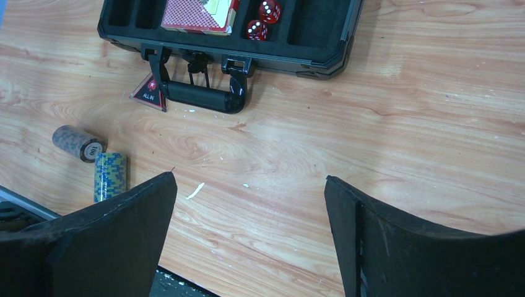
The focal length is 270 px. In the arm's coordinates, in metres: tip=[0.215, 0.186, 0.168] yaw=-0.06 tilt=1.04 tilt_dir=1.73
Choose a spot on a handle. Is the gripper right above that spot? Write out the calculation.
Handle: at (223, 101)
Where the gripper would land: (305, 179)
Error right in the image ≈ -0.089 m
Error up in the image ≈ 0.091 m
Image right, in the arm's axes = (cos(yaw), sin(yaw)) = (cos(-0.06), sin(-0.06)) = (0.998, -0.060)
Image up, in the arm's axes = (-sin(yaw), cos(yaw)) = (0.060, 0.998)
Move = error right × image right + error up × image up = -0.089 × (0.998, -0.060) + 0.091 × (0.060, 0.998) = (-0.083, 0.096) m
Target = tip + move = (0.215, 0.186) + (-0.083, 0.096) = (0.132, 0.282) m
Length of the move = √((-0.083)² + 0.096²) = 0.127 m
Lined up (within 0.02 m)? 0.127 ≥ 0.02, so no
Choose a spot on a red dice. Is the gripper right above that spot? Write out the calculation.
Red dice: at (257, 28)
Where the gripper would land: (305, 179)
Error right in the image ≈ -0.034 m
Error up in the image ≈ 0.156 m
Image right, in the arm's axes = (cos(yaw), sin(yaw)) = (cos(-0.06), sin(-0.06)) = (0.998, -0.060)
Image up, in the arm's axes = (-sin(yaw), cos(yaw)) = (0.060, 0.998)
Move = error right × image right + error up × image up = -0.034 × (0.998, -0.060) + 0.156 × (0.060, 0.998) = (-0.025, 0.158) m
Target = tip + move = (0.215, 0.186) + (-0.025, 0.158) = (0.190, 0.344) m
Length of the move = √((-0.025)² + 0.158²) = 0.160 m
Lined up (within 0.02 m)? 0.160 ≥ 0.02, so no
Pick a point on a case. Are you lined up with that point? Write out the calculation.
Case: at (307, 46)
Where the gripper would land: (305, 179)
Error right in the image ≈ 0.013 m
Error up in the image ≈ 0.136 m
Image right, in the arm's axes = (cos(yaw), sin(yaw)) = (cos(-0.06), sin(-0.06)) = (0.998, -0.060)
Image up, in the arm's axes = (-sin(yaw), cos(yaw)) = (0.060, 0.998)
Move = error right × image right + error up × image up = 0.013 × (0.998, -0.060) + 0.136 × (0.060, 0.998) = (0.021, 0.135) m
Target = tip + move = (0.215, 0.186) + (0.021, 0.135) = (0.236, 0.321) m
Length of the move = √(0.021² + 0.135²) = 0.137 m
Lined up (within 0.02 m)? 0.137 ≥ 0.02, so no
